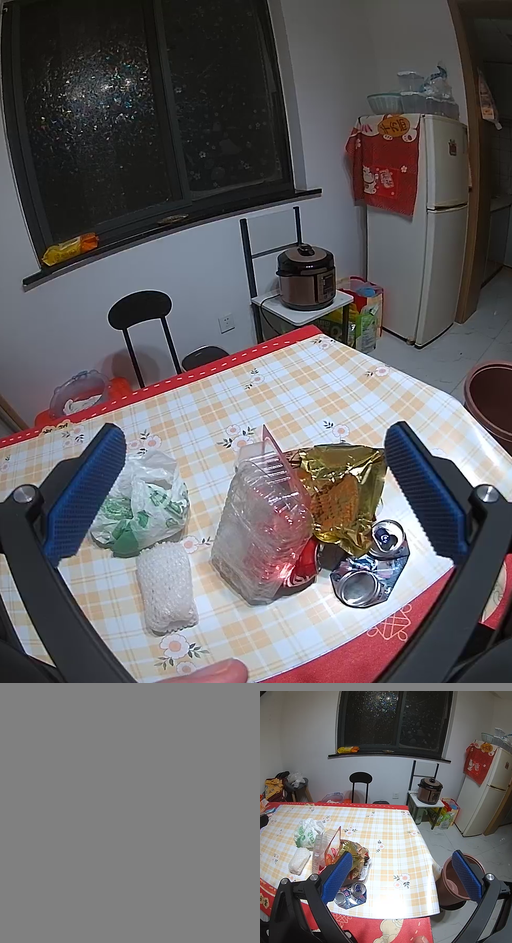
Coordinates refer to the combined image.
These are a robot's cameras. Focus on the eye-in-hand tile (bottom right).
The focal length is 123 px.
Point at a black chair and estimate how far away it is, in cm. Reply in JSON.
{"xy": [360, 777], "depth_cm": 114.4}
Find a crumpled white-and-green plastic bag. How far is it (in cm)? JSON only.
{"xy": [306, 833], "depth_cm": 41.7}
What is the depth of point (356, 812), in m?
0.70
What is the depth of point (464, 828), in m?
1.64
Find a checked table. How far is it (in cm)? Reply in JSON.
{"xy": [385, 826], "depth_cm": 62.9}
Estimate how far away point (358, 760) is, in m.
1.28
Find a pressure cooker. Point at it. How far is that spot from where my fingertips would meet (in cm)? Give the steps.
Where the fingertips would meet: at (402, 850), depth ≈ 12.9 cm
Pressure cooker: at (429, 791), depth ≈ 131.7 cm
Ahead = object depth − fingertip depth = 131.7 − 12.9 = 118.8 cm
Right of the fingertips ≈ 31.4 cm
Down from the fingertips ≈ -31.1 cm
Total distance = √(ahead² + right² + down²) = √(118.8² + 31.4² + (-31.1)²) = 126.8 cm
